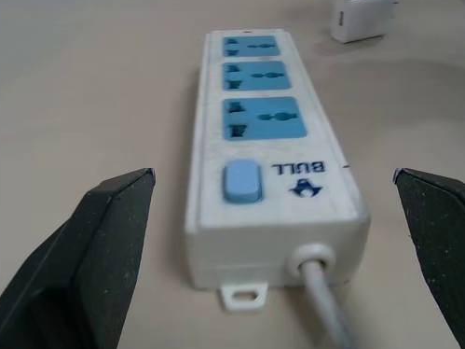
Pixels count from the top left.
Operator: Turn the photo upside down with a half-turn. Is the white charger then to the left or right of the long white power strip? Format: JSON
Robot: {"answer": "left"}
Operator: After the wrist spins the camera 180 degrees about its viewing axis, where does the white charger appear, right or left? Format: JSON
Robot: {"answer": "left"}
